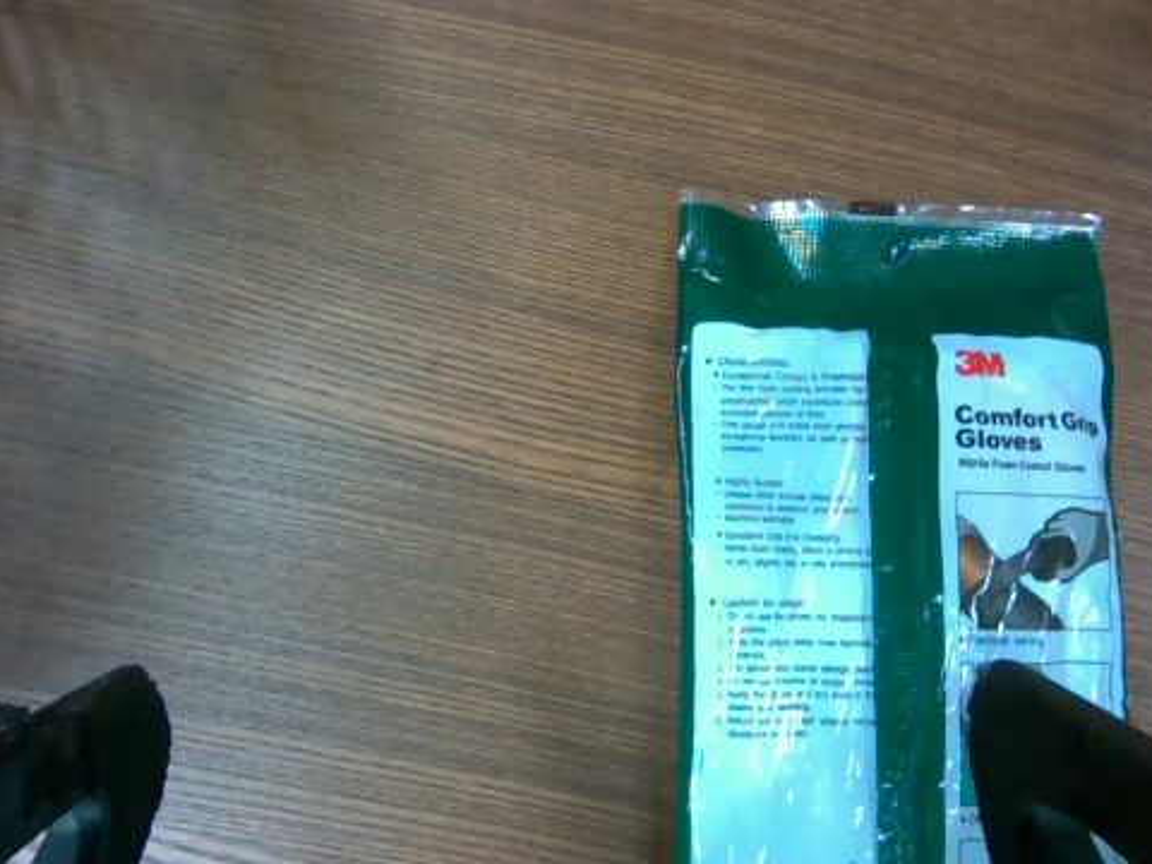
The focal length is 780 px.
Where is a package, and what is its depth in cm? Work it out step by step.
Position in the image: (898, 517)
Edge pixels: (685, 529), (1115, 527)
Apparent size = √((1115 − 685)² + (529 − 527)²) = 430 px
Physical size ≈ 12.8 cm
Distance = focal length × physical size / apparent size = 780 × 12.8 / 430 = 23.2 cm
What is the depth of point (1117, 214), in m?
0.254
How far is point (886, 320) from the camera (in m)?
0.236
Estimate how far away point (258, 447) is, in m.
0.231
